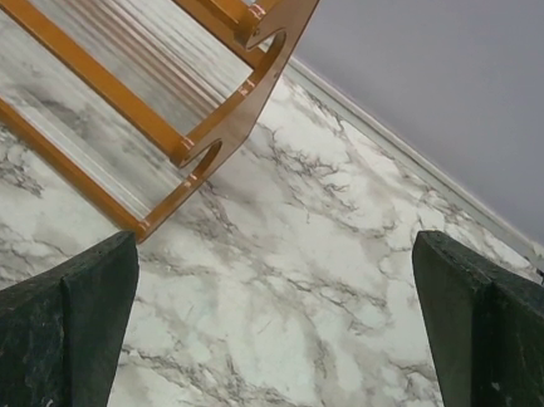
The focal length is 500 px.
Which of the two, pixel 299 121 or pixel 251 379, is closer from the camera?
pixel 251 379

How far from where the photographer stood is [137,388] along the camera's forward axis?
49.4 cm

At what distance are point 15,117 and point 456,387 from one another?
528mm

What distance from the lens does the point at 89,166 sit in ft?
1.817

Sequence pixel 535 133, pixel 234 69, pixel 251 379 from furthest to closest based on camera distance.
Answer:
pixel 234 69, pixel 535 133, pixel 251 379

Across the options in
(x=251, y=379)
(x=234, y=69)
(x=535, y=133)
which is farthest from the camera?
(x=234, y=69)

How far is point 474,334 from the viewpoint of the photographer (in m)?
0.101

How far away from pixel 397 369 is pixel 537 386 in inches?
21.01

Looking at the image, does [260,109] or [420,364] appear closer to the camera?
[260,109]

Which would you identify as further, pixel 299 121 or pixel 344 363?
pixel 299 121

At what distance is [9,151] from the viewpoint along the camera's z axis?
0.537m

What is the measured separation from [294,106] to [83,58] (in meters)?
0.305

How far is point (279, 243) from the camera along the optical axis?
0.586m

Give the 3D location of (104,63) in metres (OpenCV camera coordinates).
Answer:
(-0.202, -0.170, 0.600)

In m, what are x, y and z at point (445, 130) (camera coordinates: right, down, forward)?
(0.231, -0.098, 0.642)

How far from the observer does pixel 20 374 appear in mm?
88

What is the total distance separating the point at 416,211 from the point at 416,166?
69 millimetres

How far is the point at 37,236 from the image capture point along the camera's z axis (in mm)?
516

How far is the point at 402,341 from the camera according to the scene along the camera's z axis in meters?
0.587

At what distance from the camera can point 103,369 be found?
12.5cm

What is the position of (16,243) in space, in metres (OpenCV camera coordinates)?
(-0.255, 0.039, 0.509)

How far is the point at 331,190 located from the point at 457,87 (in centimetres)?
20.0

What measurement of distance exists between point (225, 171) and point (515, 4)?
14.28 inches
